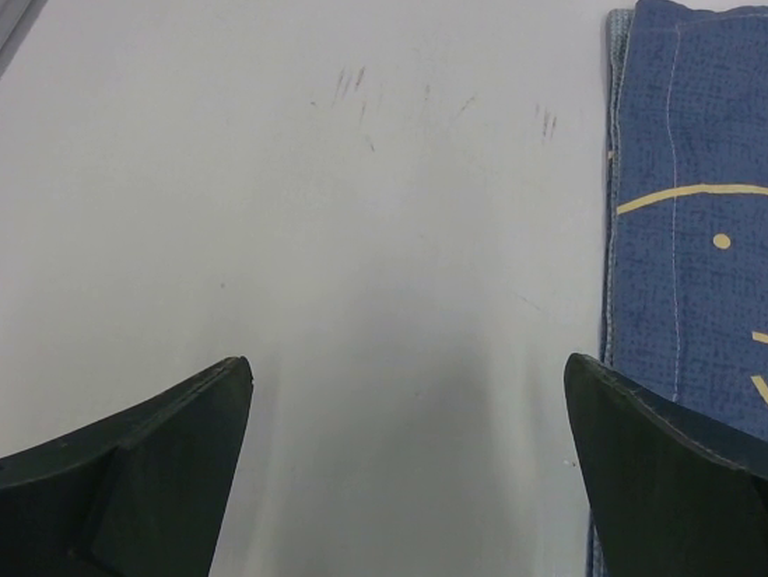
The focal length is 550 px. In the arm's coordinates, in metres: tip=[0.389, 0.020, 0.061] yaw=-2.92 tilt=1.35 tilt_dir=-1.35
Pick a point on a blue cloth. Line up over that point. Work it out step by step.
Blue cloth: pixel (725, 107)
Going straight down, the gripper lands at: (404, 413)
Offset right in the image ≈ 0.139 m
Offset up in the image ≈ 0.133 m
Image right, in the arm's axes = (cos(yaw), sin(yaw)) = (cos(-2.92), sin(-2.92)) = (-0.976, -0.220)
Image up, in the arm's axes = (-sin(yaw), cos(yaw)) = (0.220, -0.976)
Move = offset right · image right + offset up · image up = 0.139 · (-0.976, -0.220) + 0.133 · (0.220, -0.976) = (-0.106, -0.160) m
New position = tip + move = (0.389, 0.020) + (-0.106, -0.160) = (0.283, -0.140) m
Length of the move = √((-0.106)² + (-0.160)²) = 0.192 m
Lined up already (within 0.02 m)? 0.192 ≥ 0.02, so no
